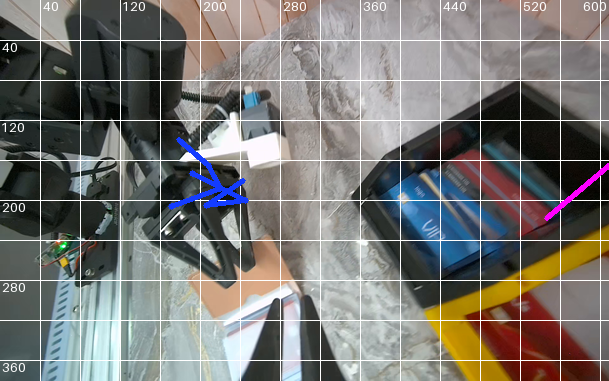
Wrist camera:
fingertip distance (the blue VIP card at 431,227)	19.6 centimetres.
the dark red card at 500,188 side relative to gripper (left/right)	Right.
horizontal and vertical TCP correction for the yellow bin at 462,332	Right: 13.5 centimetres, then down: 8.2 centimetres.
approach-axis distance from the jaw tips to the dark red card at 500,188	13.0 centimetres.
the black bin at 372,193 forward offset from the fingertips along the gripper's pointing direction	13.8 centimetres.
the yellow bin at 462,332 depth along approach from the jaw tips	3.7 centimetres.
